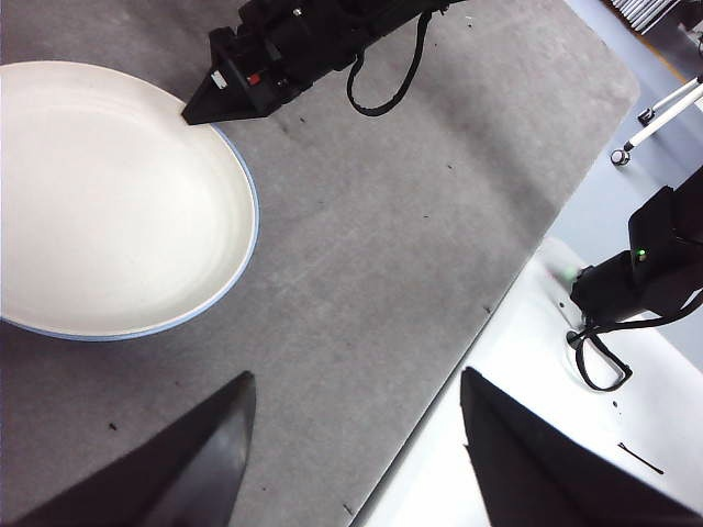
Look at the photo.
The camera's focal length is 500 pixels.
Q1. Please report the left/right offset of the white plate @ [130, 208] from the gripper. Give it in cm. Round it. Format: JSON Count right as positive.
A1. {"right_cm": -15}

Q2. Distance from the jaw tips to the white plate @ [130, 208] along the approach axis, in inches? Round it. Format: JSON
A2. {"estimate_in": 9}

